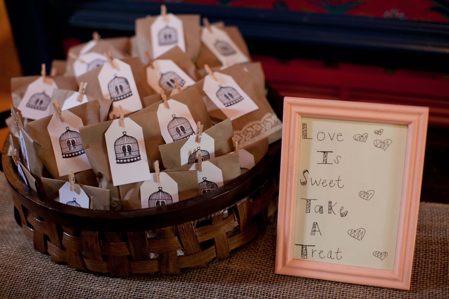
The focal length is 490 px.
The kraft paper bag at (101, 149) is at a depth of 59.2 cm.
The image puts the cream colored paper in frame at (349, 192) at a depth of 57.0 cm.
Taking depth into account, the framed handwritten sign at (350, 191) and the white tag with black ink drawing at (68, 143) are 35.2 cm apart.
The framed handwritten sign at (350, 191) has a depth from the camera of 56.9 cm.
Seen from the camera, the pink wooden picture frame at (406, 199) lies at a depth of 54.9 cm.
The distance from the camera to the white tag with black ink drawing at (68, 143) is 61.5 cm.
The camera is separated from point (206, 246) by 61.3 cm.
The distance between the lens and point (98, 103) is 63.0 cm.
